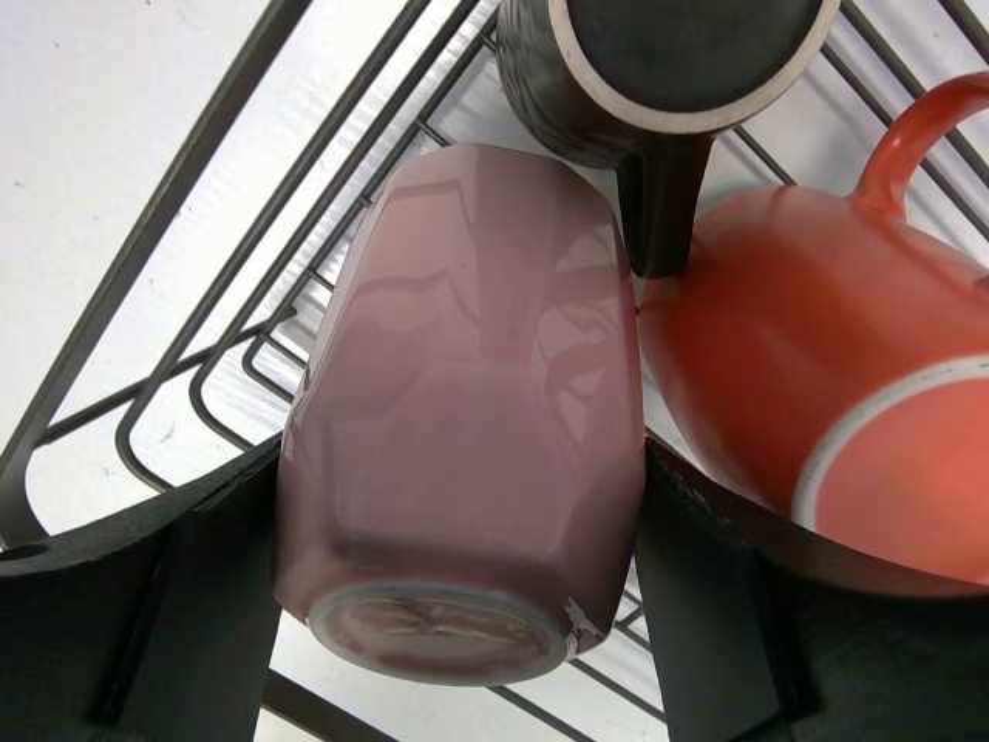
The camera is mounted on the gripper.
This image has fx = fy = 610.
Ignoring sideways offset, the dark brown mug near (626, 85) is ahead of the fingertips along the tool axis by 2.5 centimetres.
Between the pink faceted mug near (461, 472) and the orange cup, the end effector is closest to the pink faceted mug.
For the fingers to line up with the dark brown mug near (626, 85), the hand should shift 2.9 centimetres to the right.
